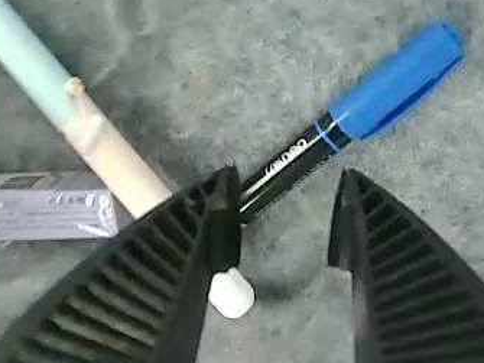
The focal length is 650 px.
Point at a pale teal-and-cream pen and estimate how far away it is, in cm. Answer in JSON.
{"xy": [9, 28], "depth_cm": 19.1}
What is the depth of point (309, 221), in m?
0.20
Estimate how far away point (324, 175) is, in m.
0.20
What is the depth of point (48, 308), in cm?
9.0
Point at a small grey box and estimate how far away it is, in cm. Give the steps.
Position in the image: (15, 207)
Edge pixels: (22, 173), (24, 241)
Size in the image = sqrt((24 - 22)**2 + (241 - 173)**2) = 68 px
Physical size ~ 2.1 cm
Depth = focal length * physical size / size in the image = 650 * 2.1 / 68 = 20.1 cm
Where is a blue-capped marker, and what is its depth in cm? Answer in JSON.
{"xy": [390, 87], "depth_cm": 18.0}
